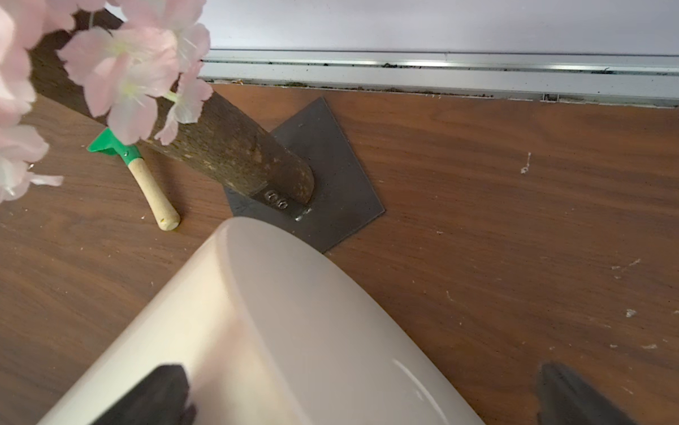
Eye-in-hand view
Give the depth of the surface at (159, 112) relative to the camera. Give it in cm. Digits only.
18.9
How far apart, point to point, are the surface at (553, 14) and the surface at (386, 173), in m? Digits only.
0.184
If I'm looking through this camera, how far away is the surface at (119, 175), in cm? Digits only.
48.4
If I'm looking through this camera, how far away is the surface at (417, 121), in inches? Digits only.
14.5
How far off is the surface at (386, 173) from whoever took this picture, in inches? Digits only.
14.5
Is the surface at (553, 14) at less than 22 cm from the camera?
No
